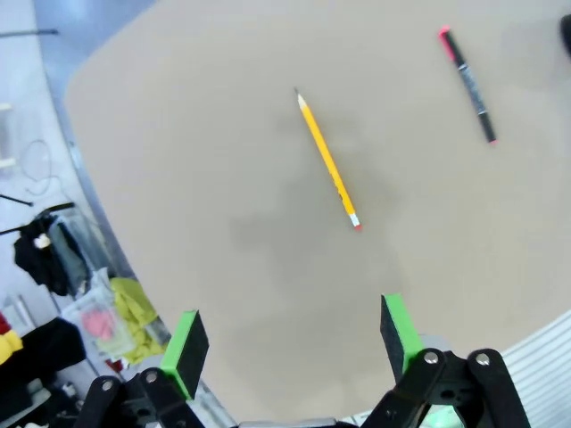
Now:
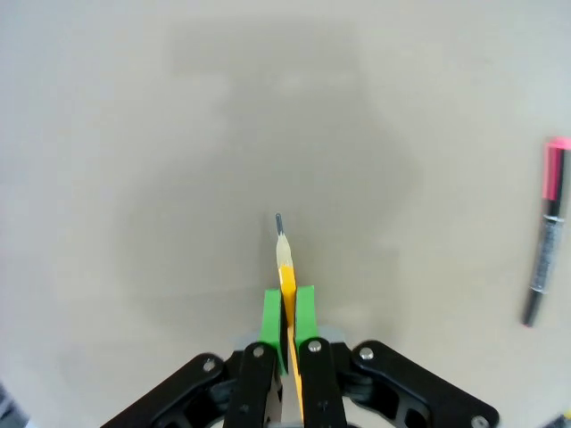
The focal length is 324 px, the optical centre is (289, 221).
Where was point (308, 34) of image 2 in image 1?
[305, 28]
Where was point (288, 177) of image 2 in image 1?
[314, 83]
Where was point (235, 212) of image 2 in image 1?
[296, 103]
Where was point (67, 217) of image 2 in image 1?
[216, 128]
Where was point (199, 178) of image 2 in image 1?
[278, 92]
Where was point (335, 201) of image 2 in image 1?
[337, 87]
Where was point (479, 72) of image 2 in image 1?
[383, 17]
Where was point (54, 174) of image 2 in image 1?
[208, 110]
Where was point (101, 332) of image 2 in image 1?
[234, 193]
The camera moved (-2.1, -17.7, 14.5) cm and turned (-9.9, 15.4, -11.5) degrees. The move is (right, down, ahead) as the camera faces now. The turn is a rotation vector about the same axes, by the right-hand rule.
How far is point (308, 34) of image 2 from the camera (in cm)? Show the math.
Match in image 1: (305, 28)
Lens distortion: too large to triangulate
Estimated depth ≈ 12.0 cm
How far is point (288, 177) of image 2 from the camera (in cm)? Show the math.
Match in image 1: (314, 83)
Lens distortion: too large to triangulate
Estimated depth ≈ 14.2 cm
